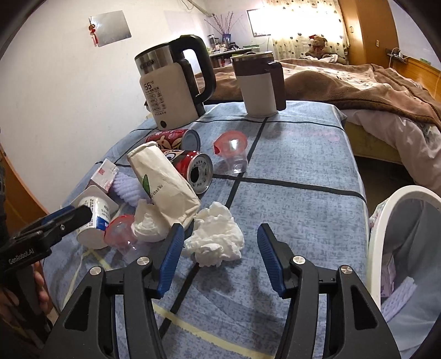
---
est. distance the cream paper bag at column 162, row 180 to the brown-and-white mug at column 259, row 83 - 0.260 m
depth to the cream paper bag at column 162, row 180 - 0.145 m
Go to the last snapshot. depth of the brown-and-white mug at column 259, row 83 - 0.273 m
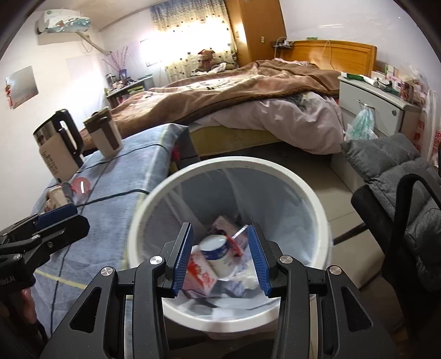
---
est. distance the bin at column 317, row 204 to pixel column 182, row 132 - 0.467 m
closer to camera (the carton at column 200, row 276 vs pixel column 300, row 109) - the carton at column 200, row 276
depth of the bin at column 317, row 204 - 0.181 m
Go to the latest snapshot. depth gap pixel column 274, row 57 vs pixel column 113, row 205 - 1.337 m
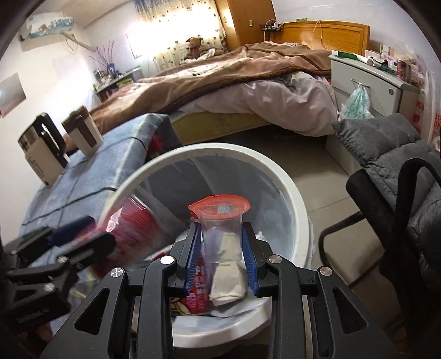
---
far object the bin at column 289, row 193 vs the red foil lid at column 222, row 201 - the bin
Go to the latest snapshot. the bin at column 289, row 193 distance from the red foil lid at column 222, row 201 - 0.081 m
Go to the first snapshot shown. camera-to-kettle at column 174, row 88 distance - 0.337 m
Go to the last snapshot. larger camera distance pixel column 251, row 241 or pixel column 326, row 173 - pixel column 326, row 173
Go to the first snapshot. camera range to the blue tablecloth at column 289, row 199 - 0.168 m
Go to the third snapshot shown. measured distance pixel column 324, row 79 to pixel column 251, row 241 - 0.909 m
